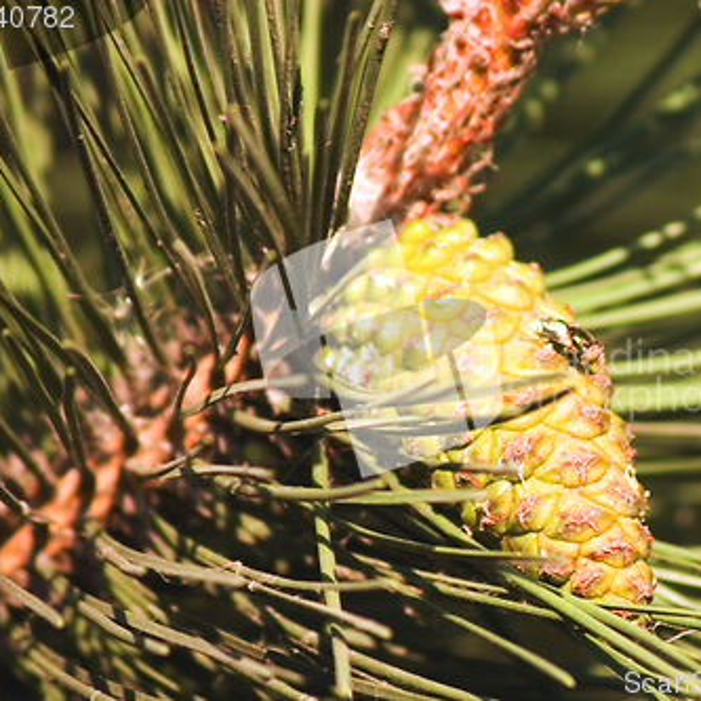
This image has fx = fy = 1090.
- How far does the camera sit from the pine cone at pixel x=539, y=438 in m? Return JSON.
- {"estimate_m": 0.126}
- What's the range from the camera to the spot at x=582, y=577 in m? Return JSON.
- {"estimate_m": 0.125}
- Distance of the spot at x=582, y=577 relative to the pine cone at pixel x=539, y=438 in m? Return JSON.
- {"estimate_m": 0.017}
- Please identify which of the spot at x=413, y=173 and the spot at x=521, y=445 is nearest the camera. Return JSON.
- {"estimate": "spot at x=521, y=445"}
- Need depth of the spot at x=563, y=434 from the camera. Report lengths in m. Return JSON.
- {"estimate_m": 0.127}
